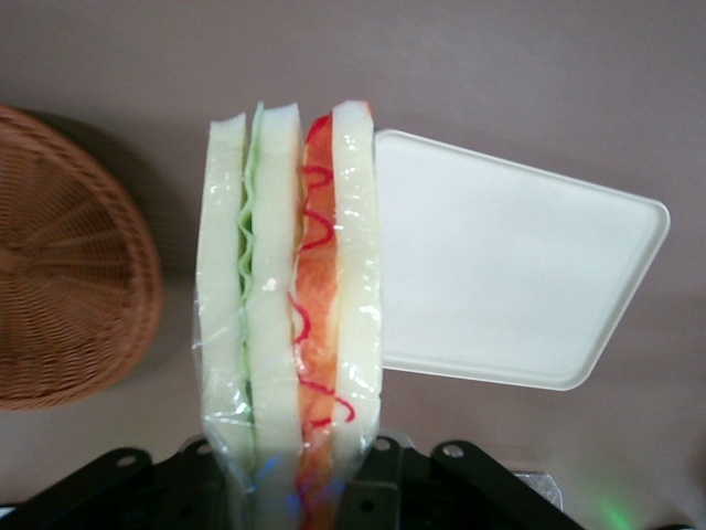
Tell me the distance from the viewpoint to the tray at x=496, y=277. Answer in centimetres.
49.7
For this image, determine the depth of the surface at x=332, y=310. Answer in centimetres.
10.4
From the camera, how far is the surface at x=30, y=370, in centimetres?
43.6
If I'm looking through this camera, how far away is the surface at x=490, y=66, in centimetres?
40.3
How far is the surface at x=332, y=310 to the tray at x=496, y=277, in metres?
0.428
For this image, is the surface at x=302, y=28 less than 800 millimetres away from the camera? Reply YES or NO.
YES.
